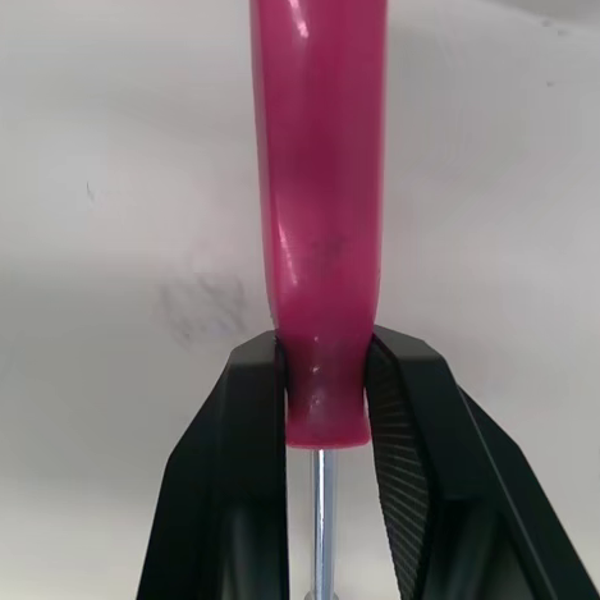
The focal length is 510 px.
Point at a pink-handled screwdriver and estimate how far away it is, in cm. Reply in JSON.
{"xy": [315, 216], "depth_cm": 8.1}
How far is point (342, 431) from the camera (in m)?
0.092
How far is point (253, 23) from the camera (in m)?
0.079
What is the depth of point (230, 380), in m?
0.073
